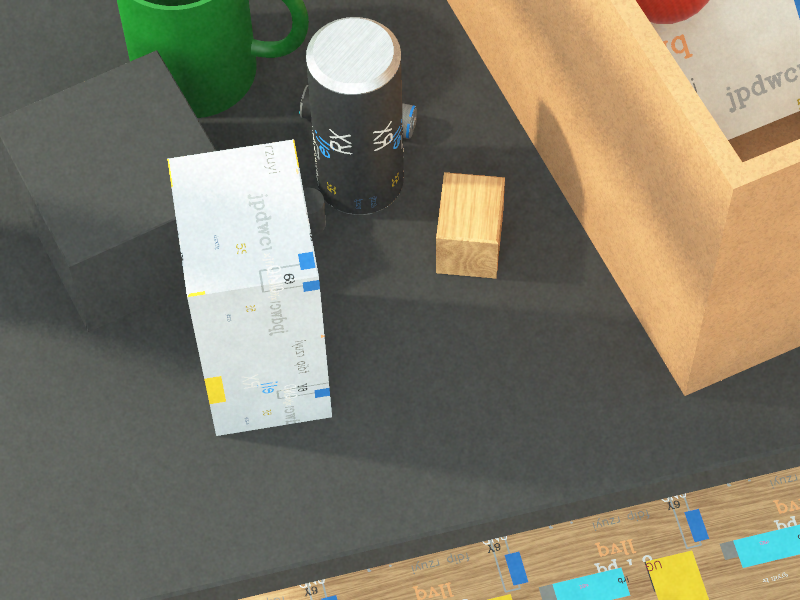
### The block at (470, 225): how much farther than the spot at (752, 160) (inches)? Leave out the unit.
7.6

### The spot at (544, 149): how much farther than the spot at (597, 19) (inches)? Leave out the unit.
6.9

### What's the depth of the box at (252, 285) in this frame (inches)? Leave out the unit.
40.7

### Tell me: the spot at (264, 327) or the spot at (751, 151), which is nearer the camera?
spot at (264, 327)

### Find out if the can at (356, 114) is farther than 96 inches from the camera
Nope.

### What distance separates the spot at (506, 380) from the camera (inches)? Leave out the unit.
46.7

